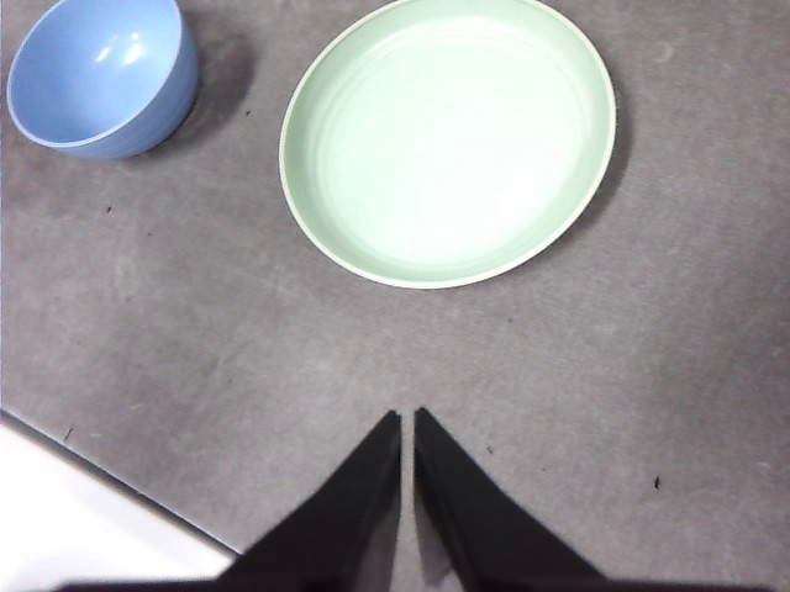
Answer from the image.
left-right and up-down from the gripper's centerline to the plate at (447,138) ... 3 centimeters right, 4 centimeters up.
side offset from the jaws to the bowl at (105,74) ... 23 centimeters left.
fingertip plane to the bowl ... 36 centimeters.
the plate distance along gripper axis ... 27 centimeters.
